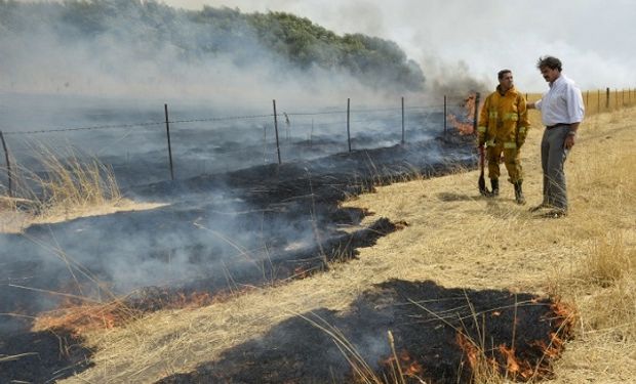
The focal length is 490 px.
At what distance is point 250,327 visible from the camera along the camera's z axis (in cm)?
374

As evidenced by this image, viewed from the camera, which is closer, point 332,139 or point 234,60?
point 332,139

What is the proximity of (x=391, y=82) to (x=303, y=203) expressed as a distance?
32909 millimetres

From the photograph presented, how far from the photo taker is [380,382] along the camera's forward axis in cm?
277

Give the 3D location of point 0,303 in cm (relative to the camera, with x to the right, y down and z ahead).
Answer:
(-287, 101, 447)

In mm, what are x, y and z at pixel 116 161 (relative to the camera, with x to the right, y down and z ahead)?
(-4790, -731, 11750)

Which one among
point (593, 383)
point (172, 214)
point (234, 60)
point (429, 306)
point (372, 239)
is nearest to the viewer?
point (593, 383)

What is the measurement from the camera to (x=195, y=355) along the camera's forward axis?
3422 mm

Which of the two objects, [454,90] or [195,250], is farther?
[454,90]

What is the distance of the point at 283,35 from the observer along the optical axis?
3547cm

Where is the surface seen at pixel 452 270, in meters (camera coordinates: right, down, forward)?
(1.23, 0.72, 4.50)

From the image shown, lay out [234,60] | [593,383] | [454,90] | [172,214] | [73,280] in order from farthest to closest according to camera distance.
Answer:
[454,90] → [234,60] → [172,214] → [73,280] → [593,383]

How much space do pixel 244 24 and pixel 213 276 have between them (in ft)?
101

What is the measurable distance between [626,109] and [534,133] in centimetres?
1161

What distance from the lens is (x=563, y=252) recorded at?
15.0 ft

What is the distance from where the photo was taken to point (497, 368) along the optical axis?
2869mm

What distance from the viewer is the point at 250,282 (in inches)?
189

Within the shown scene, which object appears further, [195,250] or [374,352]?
[195,250]

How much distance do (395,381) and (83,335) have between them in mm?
2577

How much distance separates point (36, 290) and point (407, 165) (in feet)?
27.6

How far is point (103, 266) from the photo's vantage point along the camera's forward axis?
514 centimetres

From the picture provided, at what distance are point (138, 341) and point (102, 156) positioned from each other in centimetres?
962

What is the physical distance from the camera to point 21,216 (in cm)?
702
